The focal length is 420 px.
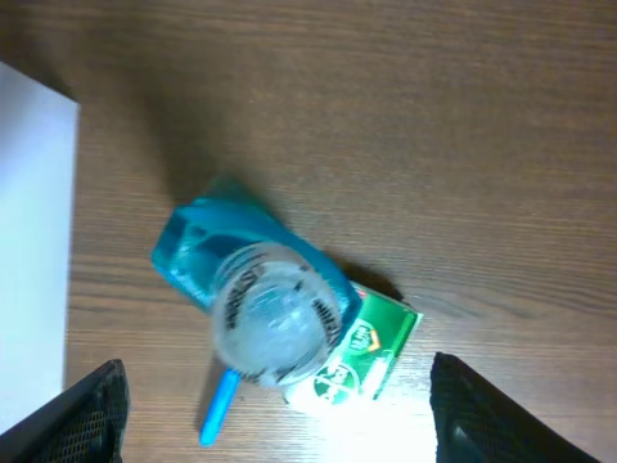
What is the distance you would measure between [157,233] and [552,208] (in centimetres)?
26.8

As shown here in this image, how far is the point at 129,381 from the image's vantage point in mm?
264

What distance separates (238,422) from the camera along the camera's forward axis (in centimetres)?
28.2

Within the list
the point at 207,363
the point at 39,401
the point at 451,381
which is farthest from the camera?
the point at 207,363

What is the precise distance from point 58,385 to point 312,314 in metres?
0.234

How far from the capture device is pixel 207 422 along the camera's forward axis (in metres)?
0.267

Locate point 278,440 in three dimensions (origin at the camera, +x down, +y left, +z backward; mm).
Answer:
(145, 22, -289)

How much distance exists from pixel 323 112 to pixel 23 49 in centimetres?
18.4

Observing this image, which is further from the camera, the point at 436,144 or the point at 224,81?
the point at 436,144

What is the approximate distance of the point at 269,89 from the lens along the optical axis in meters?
0.259

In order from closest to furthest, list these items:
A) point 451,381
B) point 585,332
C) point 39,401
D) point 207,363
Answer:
point 451,381 < point 39,401 < point 207,363 < point 585,332

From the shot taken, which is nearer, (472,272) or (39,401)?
(39,401)

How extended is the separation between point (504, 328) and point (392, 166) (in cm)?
14.2

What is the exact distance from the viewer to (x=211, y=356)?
273 mm

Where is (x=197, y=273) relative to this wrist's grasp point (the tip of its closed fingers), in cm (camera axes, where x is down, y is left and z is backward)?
(-2.1, 2.5, -3.7)

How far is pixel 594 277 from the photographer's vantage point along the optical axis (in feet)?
1.047

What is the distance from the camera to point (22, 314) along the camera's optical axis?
0.189m

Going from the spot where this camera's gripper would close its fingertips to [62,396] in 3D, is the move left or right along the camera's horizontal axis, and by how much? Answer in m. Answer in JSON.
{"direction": "left", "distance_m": 0.033}

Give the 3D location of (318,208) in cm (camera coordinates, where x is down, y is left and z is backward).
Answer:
(-1.5, -0.5, -27.4)

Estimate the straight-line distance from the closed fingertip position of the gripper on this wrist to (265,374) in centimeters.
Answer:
0.5

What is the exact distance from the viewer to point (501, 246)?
30.2 centimetres

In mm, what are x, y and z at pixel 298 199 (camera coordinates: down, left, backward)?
(-20, 7, -271)

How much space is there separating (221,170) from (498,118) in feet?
0.611

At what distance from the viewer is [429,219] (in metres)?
0.290

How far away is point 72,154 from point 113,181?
0.093ft

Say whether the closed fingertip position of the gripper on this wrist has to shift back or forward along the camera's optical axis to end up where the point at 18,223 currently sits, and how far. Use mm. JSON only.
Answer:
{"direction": "forward", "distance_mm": 83}
